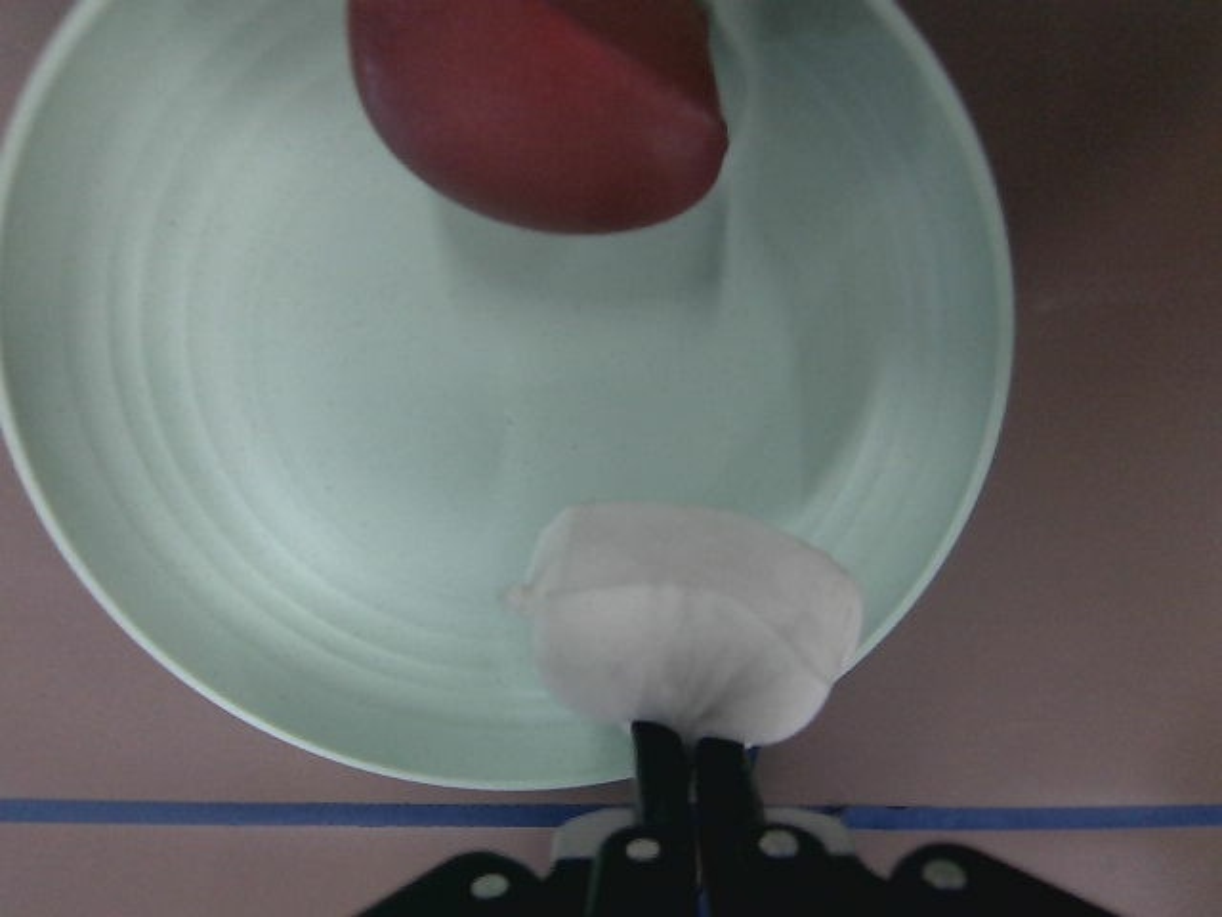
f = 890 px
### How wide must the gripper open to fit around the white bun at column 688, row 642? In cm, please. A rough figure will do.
4 cm

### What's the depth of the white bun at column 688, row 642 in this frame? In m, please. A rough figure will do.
0.15 m

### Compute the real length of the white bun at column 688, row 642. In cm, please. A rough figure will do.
7 cm

